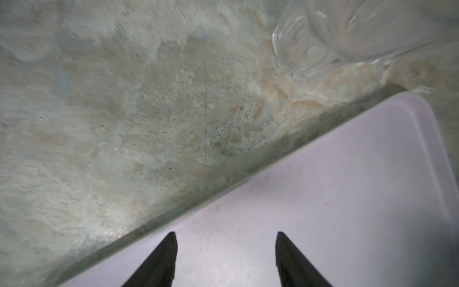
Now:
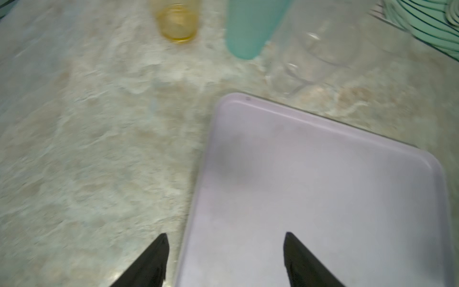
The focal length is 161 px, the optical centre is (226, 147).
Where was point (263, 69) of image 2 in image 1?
[267, 20]
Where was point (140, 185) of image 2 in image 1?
[48, 223]
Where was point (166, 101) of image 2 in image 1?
[86, 78]
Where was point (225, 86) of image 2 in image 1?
[196, 51]
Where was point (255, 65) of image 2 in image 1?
[254, 11]
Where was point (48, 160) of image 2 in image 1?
out of view
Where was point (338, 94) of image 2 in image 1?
[387, 72]
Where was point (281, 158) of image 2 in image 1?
[279, 180]
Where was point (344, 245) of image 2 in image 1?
out of view
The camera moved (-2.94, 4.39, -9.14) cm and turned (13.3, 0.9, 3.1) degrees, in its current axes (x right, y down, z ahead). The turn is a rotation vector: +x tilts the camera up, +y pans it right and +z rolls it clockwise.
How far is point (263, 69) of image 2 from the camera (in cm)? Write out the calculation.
Same point in image 1: (267, 20)
Lens distortion: small, but non-square pixels can throw off triangulation
Estimated depth ≈ 25.9 cm
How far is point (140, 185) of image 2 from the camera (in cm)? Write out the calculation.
Same point in image 1: (48, 223)
Lens distortion: small, but non-square pixels can throw off triangulation
Estimated depth ≈ 19.4 cm
